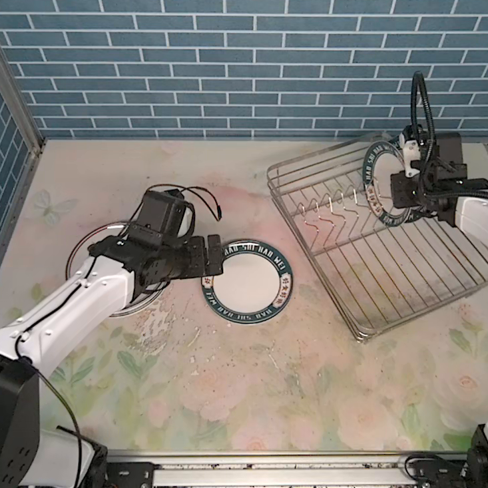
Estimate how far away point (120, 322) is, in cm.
92.0
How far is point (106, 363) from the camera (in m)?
0.884
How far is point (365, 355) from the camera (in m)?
0.889
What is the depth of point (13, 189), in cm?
118.5
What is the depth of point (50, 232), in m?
1.073
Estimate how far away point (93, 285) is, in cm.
55.4
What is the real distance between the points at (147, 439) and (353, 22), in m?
0.874
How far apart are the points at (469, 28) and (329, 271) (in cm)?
59.1
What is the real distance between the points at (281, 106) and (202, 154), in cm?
23.1
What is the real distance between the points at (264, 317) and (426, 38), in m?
0.678
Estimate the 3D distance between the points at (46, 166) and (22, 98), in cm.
17.0
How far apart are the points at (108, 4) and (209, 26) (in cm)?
20.7
